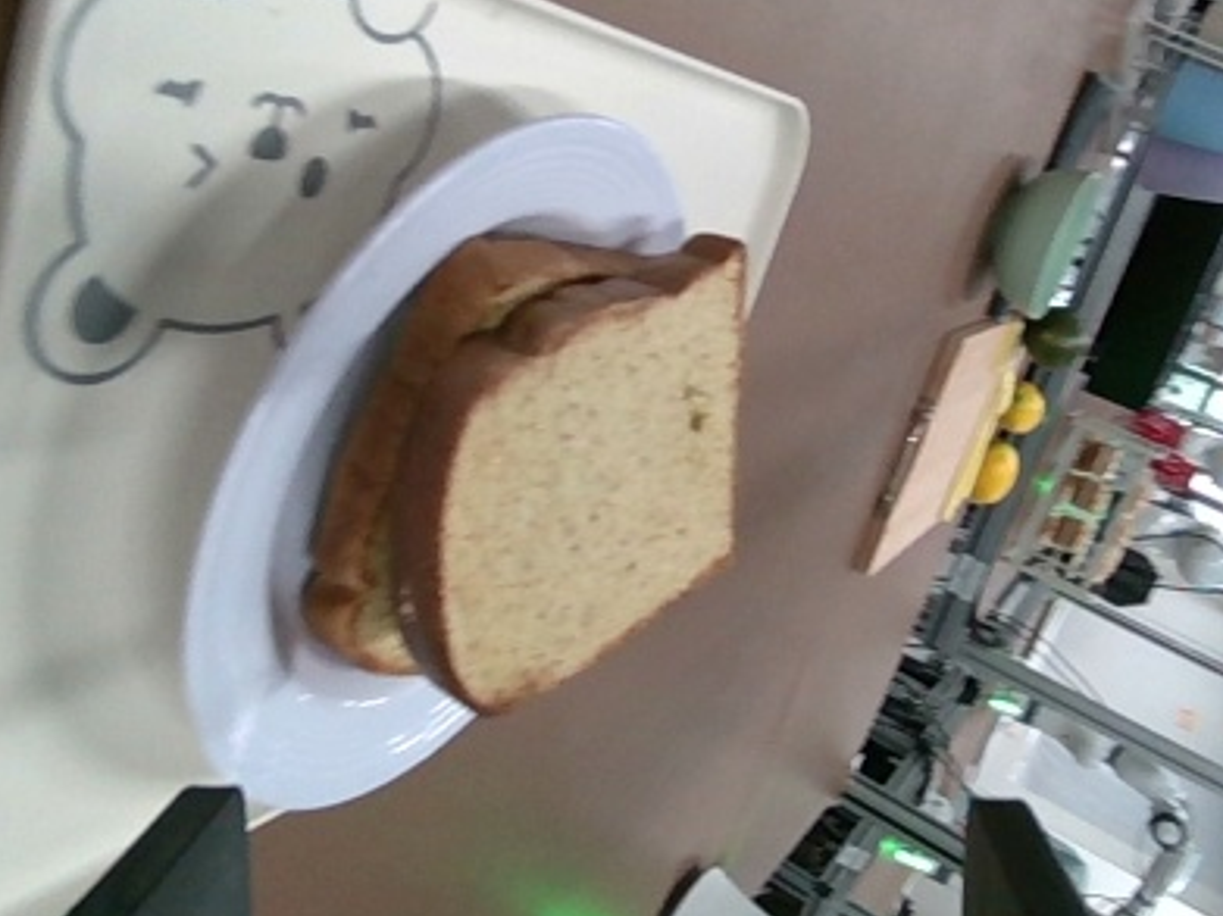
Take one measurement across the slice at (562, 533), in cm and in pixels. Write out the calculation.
True size ≈ 11.4 cm
Opposite edges: (557, 682), (571, 285)
Size in the image = √((571 - 557)² + (682 - 285)²) = 397 px
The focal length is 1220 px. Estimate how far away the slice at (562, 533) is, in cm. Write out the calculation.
Distance = focal length × true size / size in the image = 1220 × 11.4 / 397 = 35.0 cm
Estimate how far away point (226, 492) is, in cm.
26.5
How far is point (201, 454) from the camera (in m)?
0.307
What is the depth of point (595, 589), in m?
0.354
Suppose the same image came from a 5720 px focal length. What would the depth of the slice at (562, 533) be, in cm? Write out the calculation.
Distance = focal length × true size / size in the image = 5720 × 11.4 / 397 = 164.3 cm
